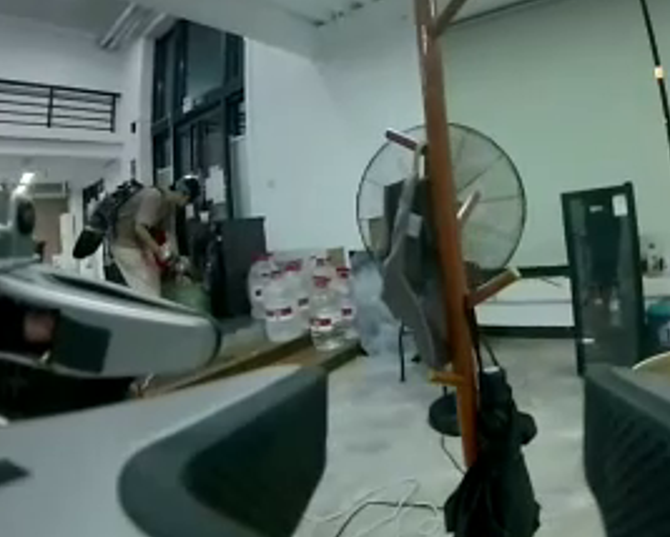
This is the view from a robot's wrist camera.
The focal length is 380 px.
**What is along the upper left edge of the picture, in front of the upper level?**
A black railing

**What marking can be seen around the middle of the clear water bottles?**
They have red and white labels around them.

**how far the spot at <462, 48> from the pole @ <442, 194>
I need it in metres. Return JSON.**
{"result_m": 2.89}

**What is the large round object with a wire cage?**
A fan

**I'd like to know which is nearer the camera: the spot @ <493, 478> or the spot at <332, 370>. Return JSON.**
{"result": "spot @ <493, 478>"}

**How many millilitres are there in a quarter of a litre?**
250 millilitres

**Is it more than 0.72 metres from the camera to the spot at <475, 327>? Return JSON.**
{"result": false}

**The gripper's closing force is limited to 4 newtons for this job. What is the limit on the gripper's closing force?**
The closing force is limited to 4 newtons.

